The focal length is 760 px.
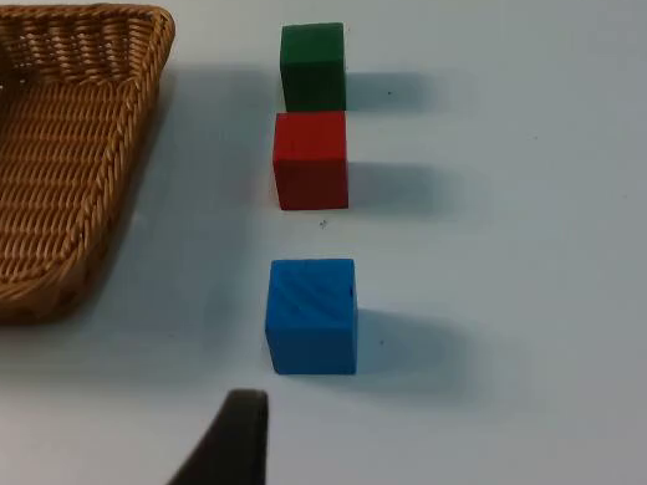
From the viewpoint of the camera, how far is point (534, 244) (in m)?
0.51

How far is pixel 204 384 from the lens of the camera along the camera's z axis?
454 mm

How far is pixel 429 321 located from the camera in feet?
1.56

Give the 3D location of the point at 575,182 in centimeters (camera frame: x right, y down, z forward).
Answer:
(17.8, -4.3, 54.6)

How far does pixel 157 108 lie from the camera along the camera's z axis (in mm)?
634

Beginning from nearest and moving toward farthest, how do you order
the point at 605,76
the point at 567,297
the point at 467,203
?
the point at 567,297, the point at 467,203, the point at 605,76

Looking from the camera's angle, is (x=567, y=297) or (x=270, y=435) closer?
(x=270, y=435)

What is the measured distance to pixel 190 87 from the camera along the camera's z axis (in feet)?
2.13

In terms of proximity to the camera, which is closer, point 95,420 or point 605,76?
point 95,420

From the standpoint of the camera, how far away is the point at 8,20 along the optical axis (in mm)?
627

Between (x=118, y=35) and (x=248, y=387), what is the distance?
337mm

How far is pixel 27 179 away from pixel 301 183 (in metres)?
0.21

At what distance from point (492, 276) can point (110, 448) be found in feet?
0.84

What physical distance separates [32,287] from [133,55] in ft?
0.87

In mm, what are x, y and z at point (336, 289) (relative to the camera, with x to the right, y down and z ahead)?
(7, 27, 429)

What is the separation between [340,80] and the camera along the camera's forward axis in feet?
1.89

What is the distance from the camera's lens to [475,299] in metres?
0.48
